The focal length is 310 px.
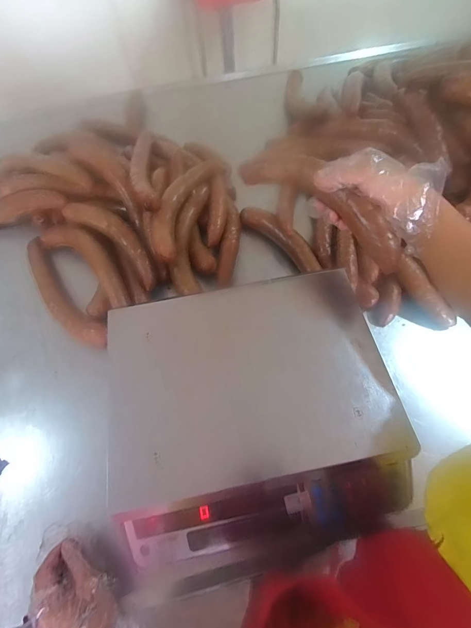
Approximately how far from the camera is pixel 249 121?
0.98 meters

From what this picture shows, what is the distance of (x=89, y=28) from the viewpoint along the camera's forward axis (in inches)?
69.88

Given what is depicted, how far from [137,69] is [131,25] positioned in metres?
0.22

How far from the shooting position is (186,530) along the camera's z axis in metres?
0.36

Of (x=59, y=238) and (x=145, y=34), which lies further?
(x=145, y=34)

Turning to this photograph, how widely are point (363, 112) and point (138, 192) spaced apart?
518 millimetres

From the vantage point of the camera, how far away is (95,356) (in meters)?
0.51

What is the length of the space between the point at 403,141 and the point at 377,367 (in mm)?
465

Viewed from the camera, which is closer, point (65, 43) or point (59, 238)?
point (59, 238)

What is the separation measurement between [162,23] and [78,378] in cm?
203.5

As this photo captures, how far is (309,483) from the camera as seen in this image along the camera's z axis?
367mm

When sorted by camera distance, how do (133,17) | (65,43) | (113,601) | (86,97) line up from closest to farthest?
(113,601), (133,17), (65,43), (86,97)

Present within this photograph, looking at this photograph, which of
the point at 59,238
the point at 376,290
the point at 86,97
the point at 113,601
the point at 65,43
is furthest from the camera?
the point at 86,97

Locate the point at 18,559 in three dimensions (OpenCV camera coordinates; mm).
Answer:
(-296, 335, 421)

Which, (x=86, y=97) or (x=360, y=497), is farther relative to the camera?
(x=86, y=97)

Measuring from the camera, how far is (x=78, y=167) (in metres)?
0.62

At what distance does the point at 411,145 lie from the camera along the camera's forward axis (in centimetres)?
58.0

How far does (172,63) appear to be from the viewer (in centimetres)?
181.2

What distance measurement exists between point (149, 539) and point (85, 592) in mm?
83

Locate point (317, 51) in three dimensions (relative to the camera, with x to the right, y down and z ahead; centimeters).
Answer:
(54.1, -172.4, 203.2)

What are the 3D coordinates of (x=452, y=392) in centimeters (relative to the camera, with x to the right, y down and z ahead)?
(33.8, 12.3, 48.2)

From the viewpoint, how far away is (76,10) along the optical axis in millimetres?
1705

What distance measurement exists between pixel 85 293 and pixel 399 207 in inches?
22.83
